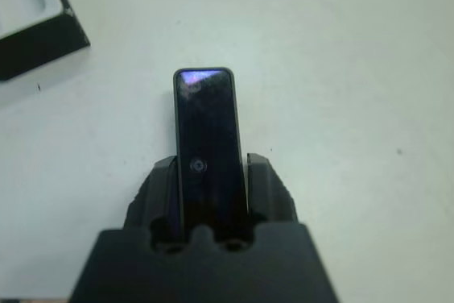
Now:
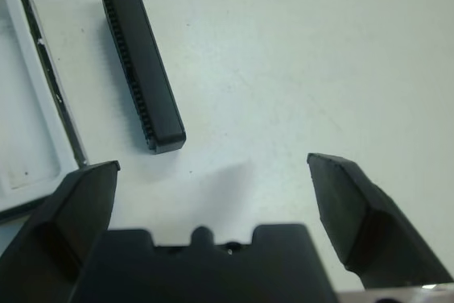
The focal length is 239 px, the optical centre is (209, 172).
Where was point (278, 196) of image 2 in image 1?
[282, 30]
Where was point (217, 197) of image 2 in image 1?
[210, 39]
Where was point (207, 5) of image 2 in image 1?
out of view
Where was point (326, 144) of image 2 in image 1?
out of view
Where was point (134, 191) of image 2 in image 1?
[122, 42]
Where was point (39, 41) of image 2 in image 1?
out of view
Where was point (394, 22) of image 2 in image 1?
out of view
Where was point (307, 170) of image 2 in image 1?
[313, 3]
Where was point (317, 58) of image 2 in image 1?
out of view
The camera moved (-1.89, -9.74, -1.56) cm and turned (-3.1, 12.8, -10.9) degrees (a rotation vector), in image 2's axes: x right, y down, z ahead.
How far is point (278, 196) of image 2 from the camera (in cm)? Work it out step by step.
Same point in image 1: (282, 30)
Lens distortion: small
Corrected for the turn = (282, 30) rotated by (3.1, -12.8, 10.9) degrees = (254, 32)
Disparity in y = 32 - 196 = -164 px
Pixels from centre = 32 - 172 = -140 px
Depth = (focal length * move down - pixels from centre * move ahead) / disparity = (239 * (-9.74) - (-140) * (-1.56)) / (-164) = (-2327.86 - 218.4) / (-164) = -2546.26 / (-164) = 15.5 cm
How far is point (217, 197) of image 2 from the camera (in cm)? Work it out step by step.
Same point in image 1: (210, 39)
Lens distortion: small
Corrected for the turn = (210, 39) rotated by (3.1, -12.8, 10.9) degrees = (183, 17)
Disparity in y = 17 - 197 = -180 px
Pixels from centre = 17 - 172 = -155 px
Depth = (focal length * move down - pixels from centre * move ahead) / disparity = (239 * (-9.74) - (-155) * (-1.56)) / (-180) = (-2327.86 - 241.8) / (-180) = -2569.66 / (-180) = 14.3 cm
